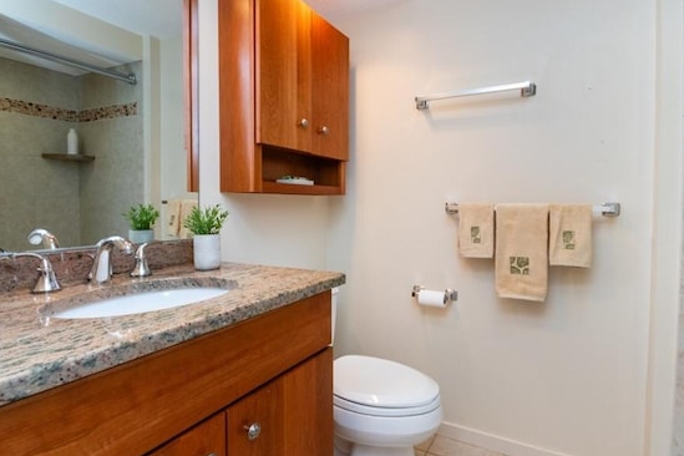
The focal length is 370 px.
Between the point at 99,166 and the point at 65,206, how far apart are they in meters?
0.15

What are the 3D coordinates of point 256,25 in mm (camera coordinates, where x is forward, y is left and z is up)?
(1252, 292, 694)

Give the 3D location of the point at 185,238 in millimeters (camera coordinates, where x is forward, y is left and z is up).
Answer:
(1319, 546, -35)

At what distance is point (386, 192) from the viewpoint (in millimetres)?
1862

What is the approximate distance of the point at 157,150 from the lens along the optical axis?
4.14 feet

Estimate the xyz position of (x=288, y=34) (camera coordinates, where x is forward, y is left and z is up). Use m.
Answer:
(1.38, 0.20, 0.74)

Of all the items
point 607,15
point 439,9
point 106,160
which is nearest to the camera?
point 106,160

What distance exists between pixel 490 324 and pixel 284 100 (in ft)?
4.24

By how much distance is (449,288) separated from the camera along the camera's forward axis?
1.72 meters

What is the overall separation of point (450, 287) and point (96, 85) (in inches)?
60.6

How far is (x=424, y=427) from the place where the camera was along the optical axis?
123cm

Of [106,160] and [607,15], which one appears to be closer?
[106,160]

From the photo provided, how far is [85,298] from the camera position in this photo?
90 centimetres

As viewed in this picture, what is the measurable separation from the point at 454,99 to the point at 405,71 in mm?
300

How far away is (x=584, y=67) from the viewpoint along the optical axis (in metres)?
1.40

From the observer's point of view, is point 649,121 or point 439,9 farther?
point 439,9

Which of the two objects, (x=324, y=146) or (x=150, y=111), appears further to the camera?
(x=324, y=146)

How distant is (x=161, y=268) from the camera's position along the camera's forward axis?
1.23 m

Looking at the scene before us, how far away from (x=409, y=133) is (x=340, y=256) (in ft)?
2.45

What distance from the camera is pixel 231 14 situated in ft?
4.27

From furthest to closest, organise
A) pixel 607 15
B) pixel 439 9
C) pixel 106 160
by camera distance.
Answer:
pixel 439 9
pixel 607 15
pixel 106 160

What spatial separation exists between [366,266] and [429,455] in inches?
35.5

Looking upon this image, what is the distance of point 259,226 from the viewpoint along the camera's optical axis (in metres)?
1.61
